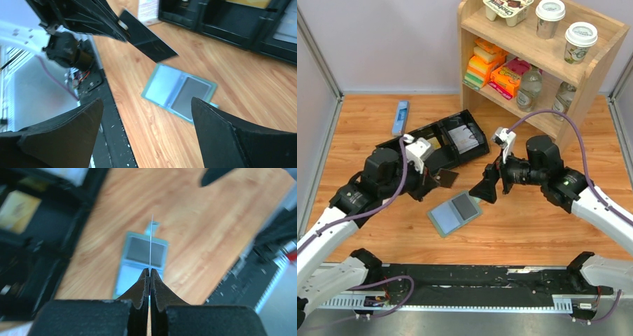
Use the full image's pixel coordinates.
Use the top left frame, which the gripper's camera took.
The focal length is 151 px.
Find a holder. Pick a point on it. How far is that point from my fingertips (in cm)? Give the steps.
Where the fingertips would meet: at (141, 101), depth ≈ 14.9 cm
Holder: at (164, 84), depth ≈ 37.7 cm
Forward = object depth − fingertip depth = 37.7 − 14.9 = 22.8 cm
Right of the fingertips ≈ 5.1 cm
Down from the fingertips ≈ -1.5 cm
Distance = √(forward² + right² + down²) = √(22.8² + 5.1² + (-1.5)²) = 23.4 cm
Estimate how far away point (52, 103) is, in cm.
54.2
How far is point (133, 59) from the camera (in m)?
0.451
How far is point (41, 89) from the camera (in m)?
0.595
